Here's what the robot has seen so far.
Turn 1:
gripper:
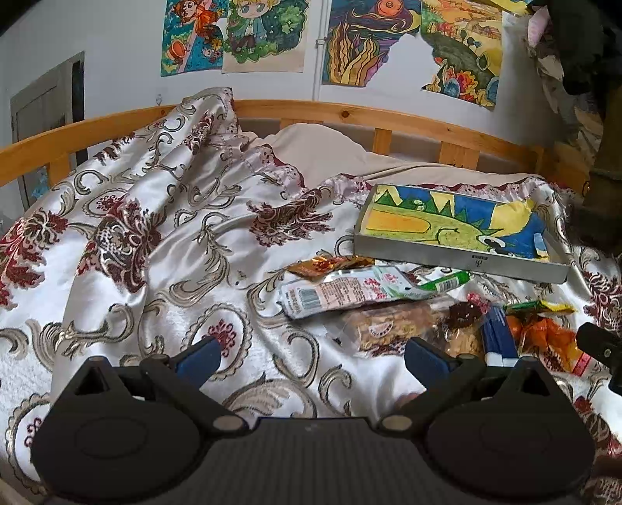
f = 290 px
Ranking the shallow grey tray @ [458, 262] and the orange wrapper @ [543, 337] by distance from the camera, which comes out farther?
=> shallow grey tray
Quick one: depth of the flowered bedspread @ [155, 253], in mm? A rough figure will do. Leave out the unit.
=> 312
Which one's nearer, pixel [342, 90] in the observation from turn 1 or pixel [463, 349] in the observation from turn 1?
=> pixel [463, 349] in the observation from turn 1
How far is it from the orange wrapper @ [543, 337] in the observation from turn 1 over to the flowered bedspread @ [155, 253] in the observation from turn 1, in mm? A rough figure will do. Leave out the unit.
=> 454
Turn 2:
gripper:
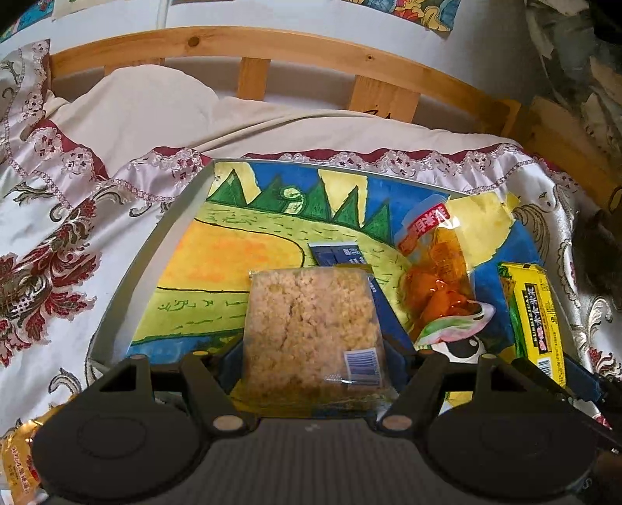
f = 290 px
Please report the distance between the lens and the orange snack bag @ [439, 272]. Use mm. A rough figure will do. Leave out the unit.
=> 199
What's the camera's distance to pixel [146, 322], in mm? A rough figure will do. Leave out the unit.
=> 188
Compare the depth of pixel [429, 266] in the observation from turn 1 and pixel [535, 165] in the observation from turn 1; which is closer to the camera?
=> pixel [429, 266] in the observation from turn 1
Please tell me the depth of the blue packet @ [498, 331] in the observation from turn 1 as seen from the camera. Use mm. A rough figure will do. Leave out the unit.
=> 250
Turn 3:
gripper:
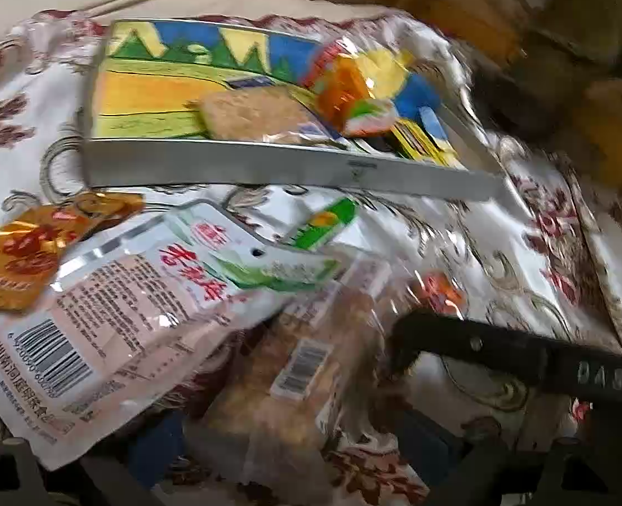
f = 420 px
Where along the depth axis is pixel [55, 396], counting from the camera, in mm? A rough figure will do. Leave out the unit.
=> 118
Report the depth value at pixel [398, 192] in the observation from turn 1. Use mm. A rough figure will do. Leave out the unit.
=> 587
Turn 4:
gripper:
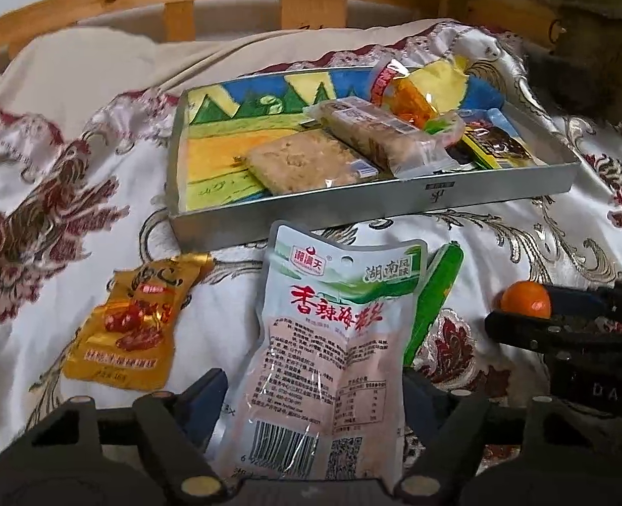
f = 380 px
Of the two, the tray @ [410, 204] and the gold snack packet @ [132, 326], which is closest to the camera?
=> gold snack packet
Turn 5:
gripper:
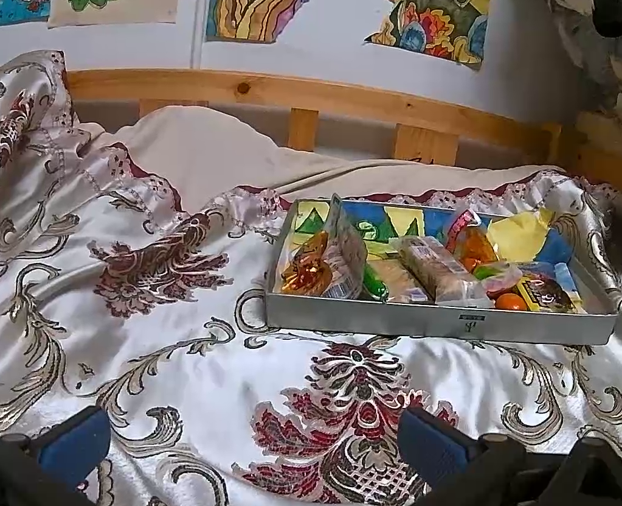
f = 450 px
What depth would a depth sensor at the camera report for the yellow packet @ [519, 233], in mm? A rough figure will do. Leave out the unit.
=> 580
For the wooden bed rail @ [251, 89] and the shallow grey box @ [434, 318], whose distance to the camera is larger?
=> wooden bed rail
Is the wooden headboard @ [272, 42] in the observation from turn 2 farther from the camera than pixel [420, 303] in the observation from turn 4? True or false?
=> true
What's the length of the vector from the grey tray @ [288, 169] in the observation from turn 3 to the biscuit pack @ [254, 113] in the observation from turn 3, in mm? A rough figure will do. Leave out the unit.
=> 62
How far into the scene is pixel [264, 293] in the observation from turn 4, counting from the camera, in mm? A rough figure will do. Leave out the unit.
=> 194
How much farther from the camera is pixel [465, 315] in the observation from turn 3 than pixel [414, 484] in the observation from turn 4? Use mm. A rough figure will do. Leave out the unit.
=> 214
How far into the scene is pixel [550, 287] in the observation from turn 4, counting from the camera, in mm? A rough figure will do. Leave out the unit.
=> 202
